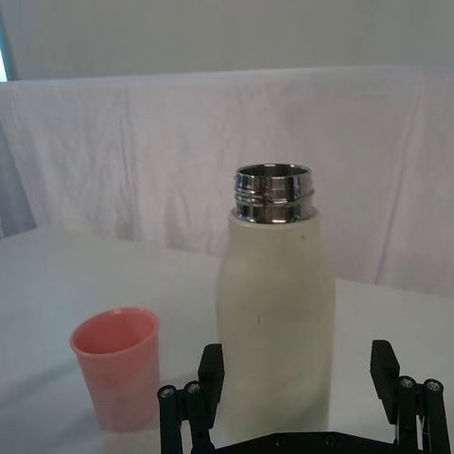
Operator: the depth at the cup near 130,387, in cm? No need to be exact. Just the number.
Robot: 29
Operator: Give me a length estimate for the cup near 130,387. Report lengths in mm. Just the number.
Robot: 99
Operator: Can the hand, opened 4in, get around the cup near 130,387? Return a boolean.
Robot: true
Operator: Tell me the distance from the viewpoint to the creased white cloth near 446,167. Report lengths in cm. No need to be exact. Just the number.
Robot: 52
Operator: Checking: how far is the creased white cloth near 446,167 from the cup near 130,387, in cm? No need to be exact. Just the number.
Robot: 47
